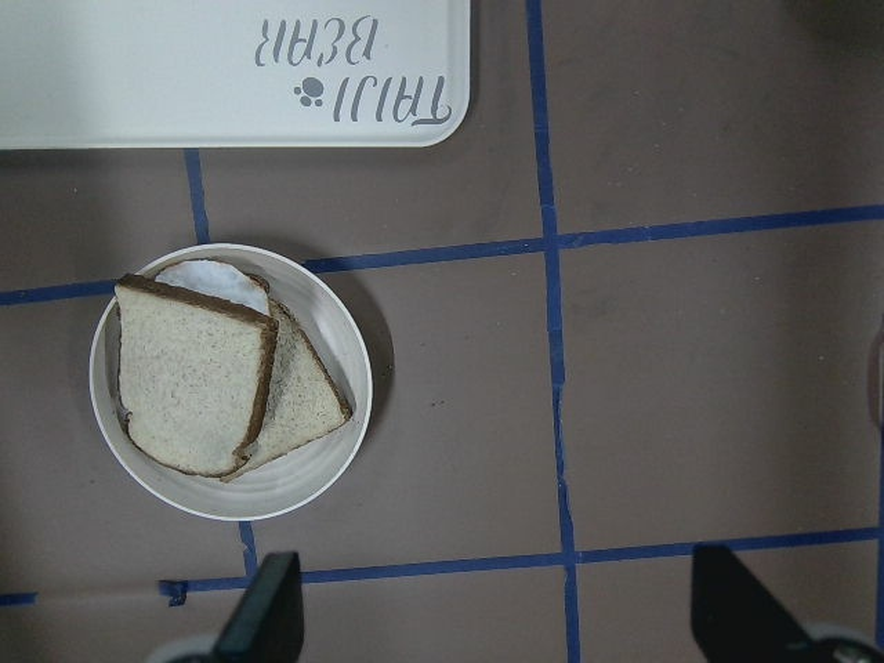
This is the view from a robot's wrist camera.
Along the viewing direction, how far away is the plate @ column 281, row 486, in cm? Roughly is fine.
47
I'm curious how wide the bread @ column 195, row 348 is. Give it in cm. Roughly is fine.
11
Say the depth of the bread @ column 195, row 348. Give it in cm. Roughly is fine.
43
